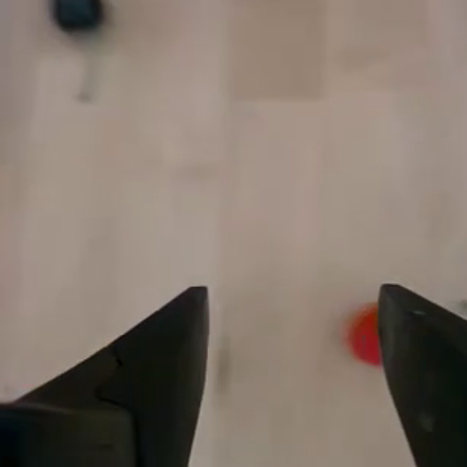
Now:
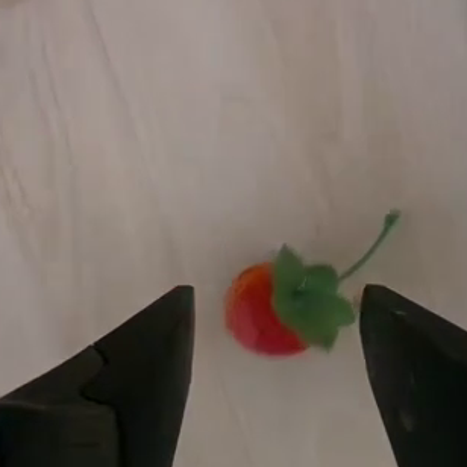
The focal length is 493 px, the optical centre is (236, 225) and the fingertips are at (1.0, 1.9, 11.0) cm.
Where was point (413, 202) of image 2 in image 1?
out of view
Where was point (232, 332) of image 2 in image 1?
[350, 346]
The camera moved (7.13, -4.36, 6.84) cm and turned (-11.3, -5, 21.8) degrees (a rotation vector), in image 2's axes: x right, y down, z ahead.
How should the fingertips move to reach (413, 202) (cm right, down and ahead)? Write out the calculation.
Match in image 1: out of view, so can't triangulate
Estimated depth ≈ 12.8 cm
Right of the camera = (x − centre x) × depth / focal length = (413 − 236) × 12.8 / 493 = 4.6 cm
Down from the camera = (y − centre y) × depth / focal length = (202 − 225) × 12.8 / 493 = -0.6 cm
From the fingertips = (right, down, depth) − fingertips = (4.6, -0.6, 12.8) − (1.0, 1.9, 11.0) = (3.6, -2.5, 1.8) cm
If I closed now, would that point be between the fingertips? no
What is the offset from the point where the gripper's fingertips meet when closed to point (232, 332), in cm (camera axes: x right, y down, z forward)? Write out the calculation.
Match in image 1: (350, 346)
Lens distortion: small
Corrected for the turn = (350, 346) rotated by (11.3, 5, -21.8) degrees = (412, 192)
Parallax in x = 412 − 232 = 180 px
Pixels from centre = 412 − 236 = 176 px
Depth = (focal length × move right − pixels from centre × move ahead) / parallax = (493 × 7.13 − 176 × 6.84) / 180 = (3515.09 − 1203.84) / 180 = 2311.25 / 180 = 12.8 cm
Right of the camera = (x − centre x) × depth / focal length = (232 − 236) × 12.8 / 493 = -0.1 cm
Down from the camera = (y − centre y) × depth / focal length = (332 − 225) × 12.8 / 493 = 2.8 cm
From the fingertips = (right, down, depth) − fingertips = (-0.1, 2.8, 12.8) − (1.0, 1.9, 11.0) = (-1.1, 0.9, 1.8) cm
If I closed now, would that point be between the fingertips? no
